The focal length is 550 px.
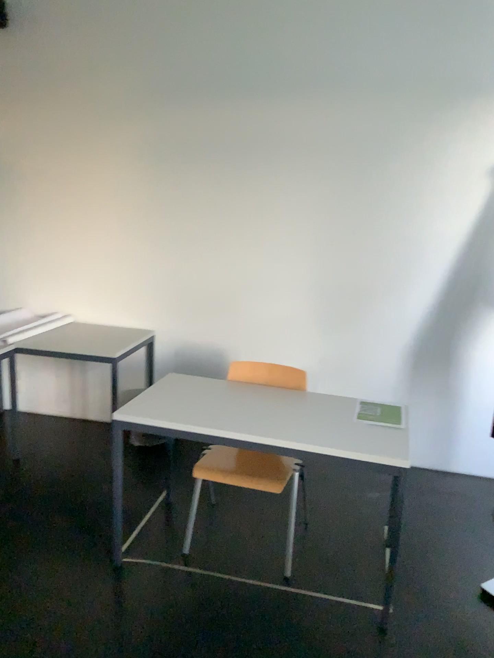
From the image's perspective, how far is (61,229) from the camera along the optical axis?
3.72 metres

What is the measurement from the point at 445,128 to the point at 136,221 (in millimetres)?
1956

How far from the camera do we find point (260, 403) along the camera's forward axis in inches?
99.1

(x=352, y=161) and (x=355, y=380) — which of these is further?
(x=355, y=380)

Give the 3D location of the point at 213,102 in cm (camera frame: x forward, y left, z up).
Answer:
(332, 20, 133)

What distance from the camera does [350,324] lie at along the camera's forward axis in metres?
3.42

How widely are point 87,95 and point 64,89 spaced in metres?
0.17

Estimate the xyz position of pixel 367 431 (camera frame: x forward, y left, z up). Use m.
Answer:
(2.23, -0.50, -0.45)

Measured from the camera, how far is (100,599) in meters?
2.23

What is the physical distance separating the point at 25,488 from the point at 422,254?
2625mm

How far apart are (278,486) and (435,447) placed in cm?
154

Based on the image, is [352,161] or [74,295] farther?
[74,295]

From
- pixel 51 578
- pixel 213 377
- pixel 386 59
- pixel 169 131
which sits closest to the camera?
pixel 51 578

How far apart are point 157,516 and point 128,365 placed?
1.20 metres

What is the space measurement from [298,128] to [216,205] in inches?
26.8

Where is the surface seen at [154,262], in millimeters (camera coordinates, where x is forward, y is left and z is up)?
(3621, 606, 395)

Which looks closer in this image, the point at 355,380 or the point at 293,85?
the point at 293,85

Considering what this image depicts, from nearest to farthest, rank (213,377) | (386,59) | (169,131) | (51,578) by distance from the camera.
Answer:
(51,578)
(386,59)
(169,131)
(213,377)

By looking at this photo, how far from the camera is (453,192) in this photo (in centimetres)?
314

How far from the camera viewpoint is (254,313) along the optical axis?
3545mm

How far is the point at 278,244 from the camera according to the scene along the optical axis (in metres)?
3.42

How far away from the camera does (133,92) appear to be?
3.42 meters

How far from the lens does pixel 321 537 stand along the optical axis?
2.71 meters
